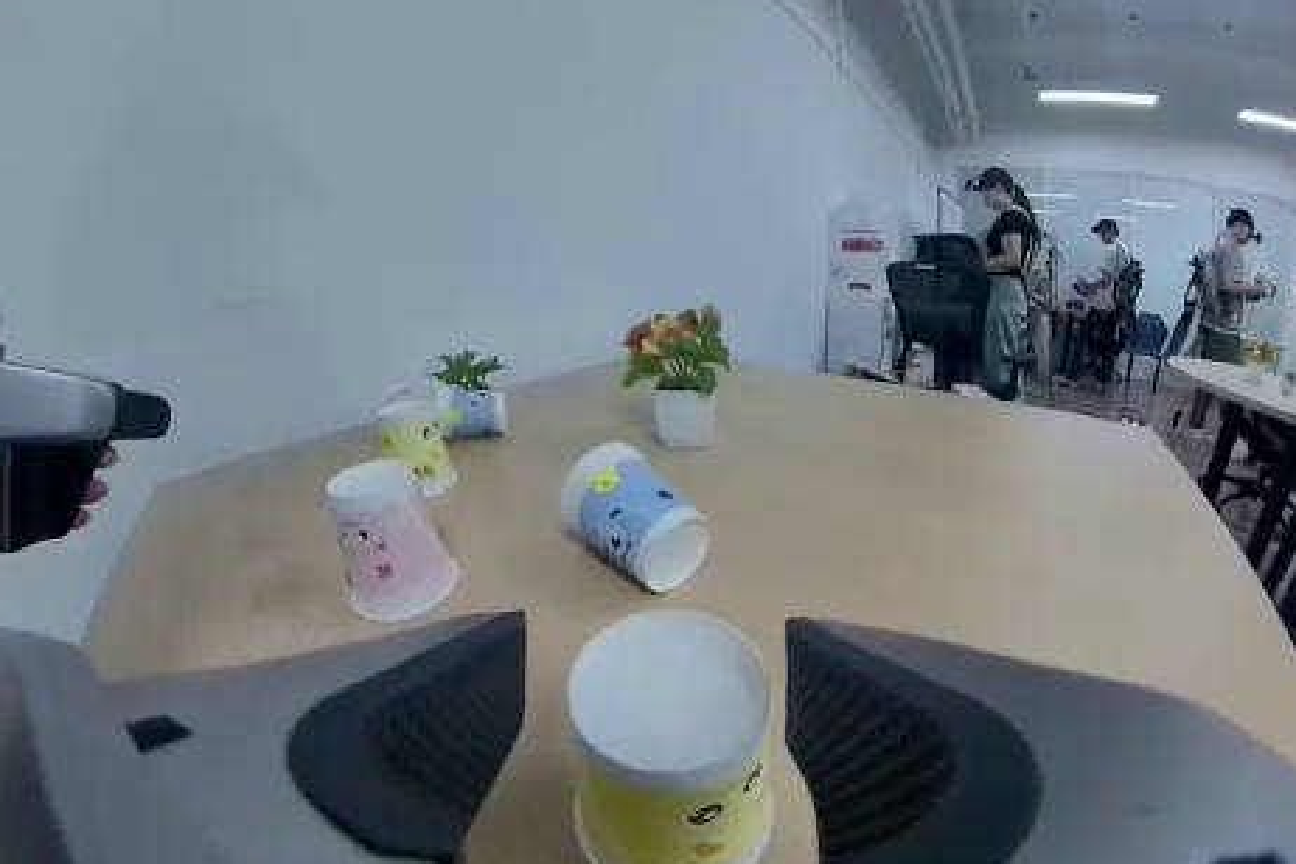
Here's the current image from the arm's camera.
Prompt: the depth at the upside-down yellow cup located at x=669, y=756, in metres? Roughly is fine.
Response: It's roughly 0.07 metres from the lens.

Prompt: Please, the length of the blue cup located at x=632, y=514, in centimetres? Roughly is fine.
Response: Somewhere around 10 centimetres.

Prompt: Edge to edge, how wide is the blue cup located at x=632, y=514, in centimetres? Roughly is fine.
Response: Roughly 6 centimetres.

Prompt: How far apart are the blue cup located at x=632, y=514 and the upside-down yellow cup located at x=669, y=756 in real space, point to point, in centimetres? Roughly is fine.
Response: ~17 centimetres

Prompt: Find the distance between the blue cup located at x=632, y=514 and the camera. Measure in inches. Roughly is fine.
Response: Maybe 10 inches.

